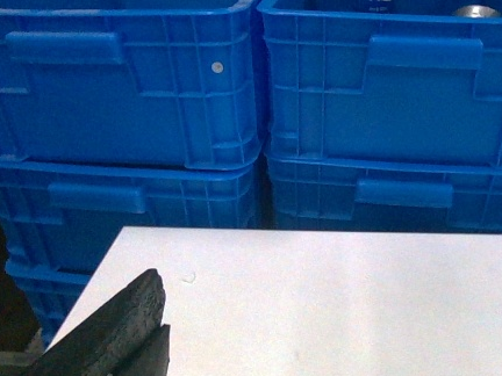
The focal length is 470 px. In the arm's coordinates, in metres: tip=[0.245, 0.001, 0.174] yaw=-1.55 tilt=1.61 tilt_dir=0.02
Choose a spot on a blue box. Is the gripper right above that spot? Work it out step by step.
Blue box: pixel (417, 85)
Going straight down, the gripper lands: below the image
Gap right in the image ≈ 0.089 m
Gap up in the image ≈ 0.364 m
Image right, in the arm's axes = (cos(yaw), sin(yaw)) = (cos(-1.55), sin(-1.55)) = (0.021, -1.000)
Image up, in the arm's axes = (-sin(yaw), cos(yaw)) = (1.000, 0.021)
Move = gap right × image right + gap up × image up = 0.089 × (0.021, -1.000) + 0.364 × (1.000, 0.021) = (0.366, -0.081) m
New position = tip + move = (0.245, 0.001) + (0.366, -0.081) = (0.611, -0.080) m
Distance to move = √(0.366² + (-0.081)²) = 0.375 m
Lined up (within 0.02 m)? 0.375 ≥ 0.02, so no
